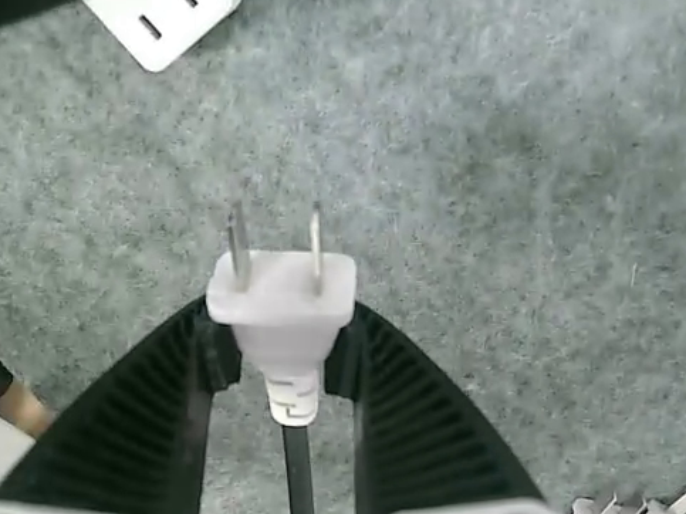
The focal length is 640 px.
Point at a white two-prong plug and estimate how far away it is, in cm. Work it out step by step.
Location: (280, 286)
Edges: (207, 286), (341, 328)
Span in pixels = √((341 − 207)² + (328 − 286)²) = 140 px
Real span ≈ 2.7 cm
Depth = focal length × real span / span in pixels = 640 × 2.7 / 140 = 12.3 cm
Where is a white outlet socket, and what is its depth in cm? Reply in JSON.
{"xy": [159, 9], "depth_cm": 16.8}
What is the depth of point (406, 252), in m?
0.209
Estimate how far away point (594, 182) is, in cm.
19.8
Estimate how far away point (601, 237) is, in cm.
20.6
